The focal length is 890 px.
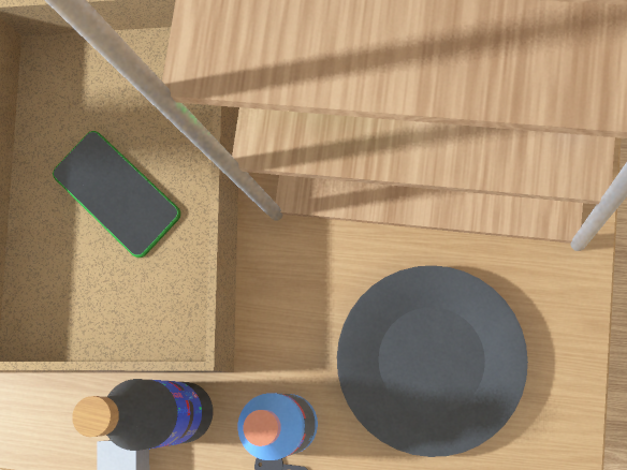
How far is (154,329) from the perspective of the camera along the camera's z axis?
911 mm

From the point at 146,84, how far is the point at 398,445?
46.1cm

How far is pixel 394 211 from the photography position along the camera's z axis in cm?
88.4

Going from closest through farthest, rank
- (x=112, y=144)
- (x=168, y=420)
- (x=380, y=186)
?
(x=168, y=420)
(x=380, y=186)
(x=112, y=144)

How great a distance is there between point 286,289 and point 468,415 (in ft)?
0.713

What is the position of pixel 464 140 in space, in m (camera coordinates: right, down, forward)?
(0.120, -0.075, 0.704)

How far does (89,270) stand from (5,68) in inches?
9.42

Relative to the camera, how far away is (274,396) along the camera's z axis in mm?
790

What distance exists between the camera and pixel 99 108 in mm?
965

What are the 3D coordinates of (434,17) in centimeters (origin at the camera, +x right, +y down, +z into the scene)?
(7.3, -13.2, 53.9)

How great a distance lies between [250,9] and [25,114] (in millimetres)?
501

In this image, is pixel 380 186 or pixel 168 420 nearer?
pixel 168 420

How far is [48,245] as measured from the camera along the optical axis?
946 mm

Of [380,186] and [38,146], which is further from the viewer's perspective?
[38,146]

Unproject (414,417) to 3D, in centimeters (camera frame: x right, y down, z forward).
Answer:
(9.7, 17.5, 85.0)

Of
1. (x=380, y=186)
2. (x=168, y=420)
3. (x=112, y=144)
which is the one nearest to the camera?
(x=168, y=420)

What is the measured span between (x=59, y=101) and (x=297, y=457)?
1.509 feet

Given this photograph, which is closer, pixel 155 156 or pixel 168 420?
pixel 168 420

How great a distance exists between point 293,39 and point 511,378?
43.0cm

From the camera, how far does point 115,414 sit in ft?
2.220

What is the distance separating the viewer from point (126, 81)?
96.6cm

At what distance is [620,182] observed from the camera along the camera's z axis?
1.976 feet

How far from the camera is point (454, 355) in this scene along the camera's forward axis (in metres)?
0.857
